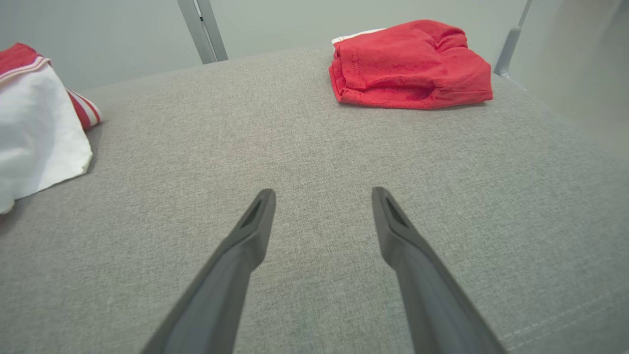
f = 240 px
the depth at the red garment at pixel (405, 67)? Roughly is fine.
25 cm

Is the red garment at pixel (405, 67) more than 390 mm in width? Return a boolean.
false

